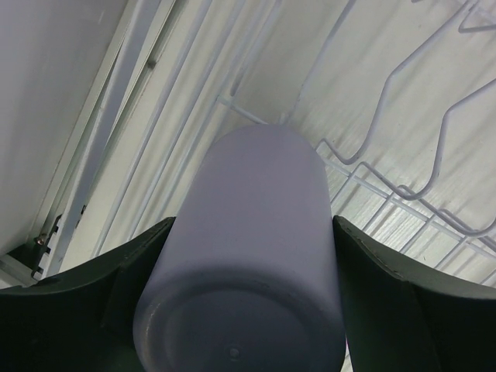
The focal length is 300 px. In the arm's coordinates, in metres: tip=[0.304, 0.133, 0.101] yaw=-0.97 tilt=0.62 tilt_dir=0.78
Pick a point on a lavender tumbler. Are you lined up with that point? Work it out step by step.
Lavender tumbler: at (240, 296)
Where the gripper would land if lowered straight down: (253, 225)
Offset right in the image ~ 0.006 m (measured in the arm's xy plane; from this camera angle, the point appears left of the landing spot)
Offset up in the image ~ 0.007 m (measured in the arm's xy plane; from this camera angle, the point appears below the landing spot)
Image right, in the arm's axes = (cos(yaw), sin(yaw)) = (cos(-0.97), sin(-0.97)) = (0.565, -0.825)
Image up, in the arm's axes = (-sin(yaw), cos(yaw)) = (0.825, 0.565)
Move = offset right * image right + offset up * image up = 0.006 * (0.565, -0.825) + 0.007 * (0.825, 0.565) = (0.009, -0.001) m
New position = tip + move = (0.304, 0.133) + (0.009, -0.001) = (0.313, 0.132) m
Distance to move = sqrt(0.009**2 + (-0.001)**2) = 0.009 m
Lined up (within 0.02 m)? 0.009 < 0.02, so yes
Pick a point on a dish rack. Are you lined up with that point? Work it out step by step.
Dish rack: at (207, 58)
Where the gripper would land if lowered straight down: (253, 225)
Offset right in the image ~ -0.043 m
Offset up in the image ~ 0.089 m
Image right, in the arm's axes = (cos(yaw), sin(yaw)) = (cos(-0.97), sin(-0.97)) = (0.565, -0.825)
Image up, in the arm's axes = (-sin(yaw), cos(yaw)) = (0.825, 0.565)
Move = offset right * image right + offset up * image up = -0.043 * (0.565, -0.825) + 0.089 * (0.825, 0.565) = (0.049, 0.086) m
New position = tip + move = (0.304, 0.133) + (0.049, 0.086) = (0.353, 0.219) m
Distance to move = sqrt(0.049**2 + 0.086**2) = 0.099 m
Lined up (within 0.02 m)? 0.099 >= 0.02, so no
